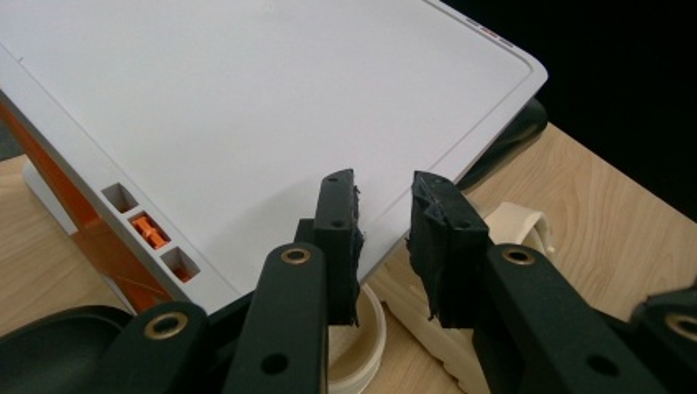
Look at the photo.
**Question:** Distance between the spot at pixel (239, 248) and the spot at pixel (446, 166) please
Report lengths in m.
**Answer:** approx 0.080 metres

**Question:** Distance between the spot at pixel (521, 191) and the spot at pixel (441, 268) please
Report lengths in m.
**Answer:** approx 0.386 metres

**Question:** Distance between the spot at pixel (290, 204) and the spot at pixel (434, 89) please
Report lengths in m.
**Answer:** approx 0.109 metres

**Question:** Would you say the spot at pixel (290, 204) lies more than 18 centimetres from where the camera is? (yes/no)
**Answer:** no

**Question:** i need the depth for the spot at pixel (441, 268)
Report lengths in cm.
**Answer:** 7.6 centimetres.

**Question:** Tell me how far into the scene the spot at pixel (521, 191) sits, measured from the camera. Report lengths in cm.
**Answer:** 41.6 centimetres.

